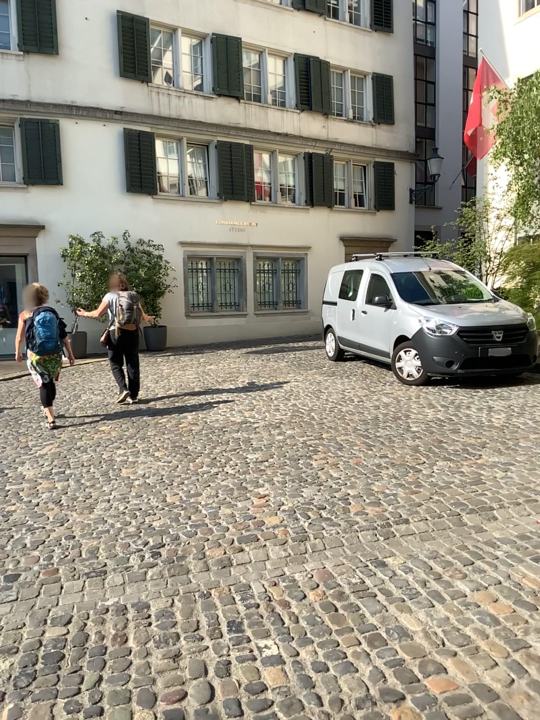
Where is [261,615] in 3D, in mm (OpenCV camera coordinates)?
(-43, 1153, 2680)

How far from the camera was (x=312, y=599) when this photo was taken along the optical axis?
2.79m

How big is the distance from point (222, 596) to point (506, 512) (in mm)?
1895

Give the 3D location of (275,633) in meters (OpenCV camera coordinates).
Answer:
(0.02, 1.16, 2.54)

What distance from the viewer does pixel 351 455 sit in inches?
193

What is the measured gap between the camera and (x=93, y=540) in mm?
3633

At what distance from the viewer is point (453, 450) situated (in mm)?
4926

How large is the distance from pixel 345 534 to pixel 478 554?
73 centimetres

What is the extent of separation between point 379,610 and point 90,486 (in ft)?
8.79

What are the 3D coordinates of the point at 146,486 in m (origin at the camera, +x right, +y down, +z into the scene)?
(-0.94, 0.96, 4.49)

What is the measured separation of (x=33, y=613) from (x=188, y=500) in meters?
1.46

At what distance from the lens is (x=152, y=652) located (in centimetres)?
245

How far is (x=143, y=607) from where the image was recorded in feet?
9.25

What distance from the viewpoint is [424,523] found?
359 centimetres

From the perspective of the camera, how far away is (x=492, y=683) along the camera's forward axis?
2.14m

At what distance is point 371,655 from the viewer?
2.34 meters
